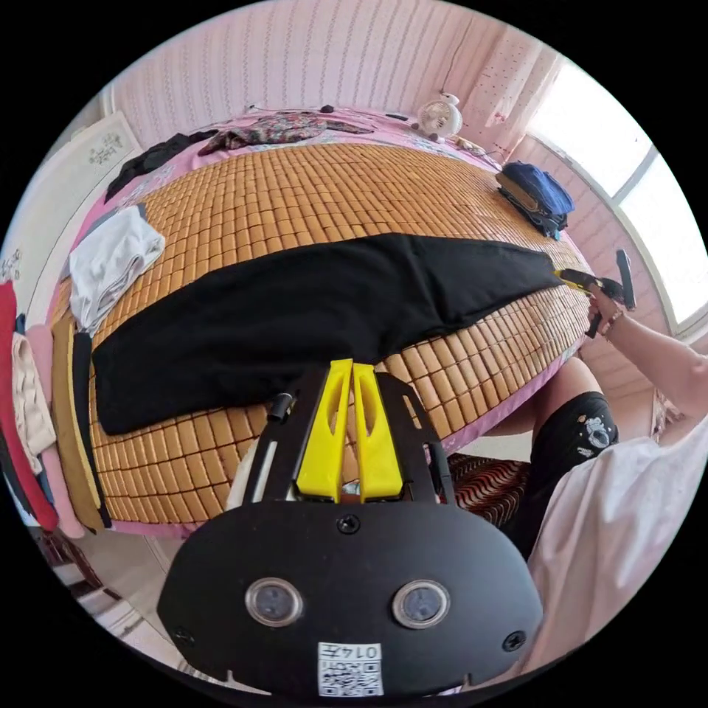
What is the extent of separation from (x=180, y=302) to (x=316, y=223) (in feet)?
0.758

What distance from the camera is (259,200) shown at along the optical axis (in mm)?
282

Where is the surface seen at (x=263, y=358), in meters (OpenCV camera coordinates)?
(-0.096, -0.002, 0.199)

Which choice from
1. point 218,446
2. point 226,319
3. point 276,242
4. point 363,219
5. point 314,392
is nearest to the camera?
point 314,392

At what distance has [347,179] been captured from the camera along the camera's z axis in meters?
0.342

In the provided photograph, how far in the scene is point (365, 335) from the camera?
0.739ft

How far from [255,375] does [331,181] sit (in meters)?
0.407

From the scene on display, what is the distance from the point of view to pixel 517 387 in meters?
0.247

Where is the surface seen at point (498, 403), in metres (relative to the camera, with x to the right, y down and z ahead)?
(0.188, 0.057, 0.237)

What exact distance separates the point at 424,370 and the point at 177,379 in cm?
28.1

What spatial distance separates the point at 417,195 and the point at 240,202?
36.9 cm

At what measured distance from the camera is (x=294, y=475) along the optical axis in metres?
0.062

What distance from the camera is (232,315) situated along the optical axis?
0.678ft

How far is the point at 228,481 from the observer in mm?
166

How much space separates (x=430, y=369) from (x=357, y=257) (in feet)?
0.559

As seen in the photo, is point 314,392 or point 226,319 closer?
point 314,392

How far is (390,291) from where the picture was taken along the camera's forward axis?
0.813 feet

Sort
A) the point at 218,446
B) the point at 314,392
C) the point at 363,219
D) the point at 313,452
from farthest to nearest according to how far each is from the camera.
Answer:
the point at 363,219 > the point at 218,446 > the point at 314,392 > the point at 313,452

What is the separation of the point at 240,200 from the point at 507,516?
687 millimetres

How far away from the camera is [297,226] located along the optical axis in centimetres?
27.5

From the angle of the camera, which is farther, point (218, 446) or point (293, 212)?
point (293, 212)

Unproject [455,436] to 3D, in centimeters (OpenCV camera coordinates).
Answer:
(11.8, 9.3, 22.5)

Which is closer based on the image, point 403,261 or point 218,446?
point 218,446
